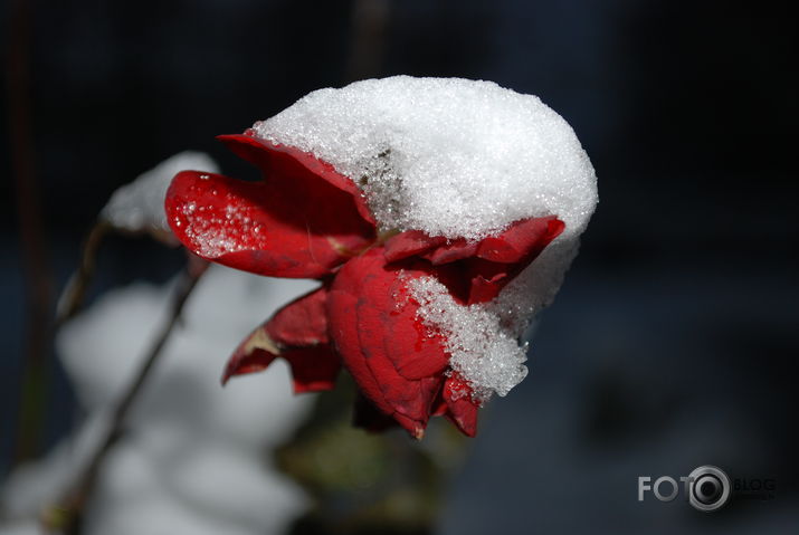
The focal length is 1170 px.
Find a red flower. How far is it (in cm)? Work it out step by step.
Location: (350, 279)
Opposite edges: (176, 179), (477, 400)
Size in the image = √((477 - 176)² + (400 - 179)²) = 373 px
Actual size ≈ 6.2 cm
Distance from the camera = focal length × actual size / size in the image = 1170 × 6.2 / 373 = 19.4 cm
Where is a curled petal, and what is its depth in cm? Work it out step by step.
Location: (270, 215)
Opposite edges: (165, 206), (373, 226)
Size in the image = √((373 - 165)² + (226 - 206)²) = 209 px
Actual size ≈ 3.6 cm
Distance from the camera = focal length × actual size / size in the image = 1170 × 3.6 / 209 = 20.2 cm
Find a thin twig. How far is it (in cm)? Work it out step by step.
Location: (82, 274)
Opposite edges: (57, 327), (103, 220)
Size in the image = √((103 - 57)² + (327 - 220)²) = 116 px
Actual size ≈ 2.5 cm
Distance from the camera = focal length × actual size / size in the image = 1170 × 2.5 / 116 = 25.2 cm
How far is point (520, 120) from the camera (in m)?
0.188
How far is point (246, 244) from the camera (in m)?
0.198
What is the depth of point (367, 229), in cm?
20.3
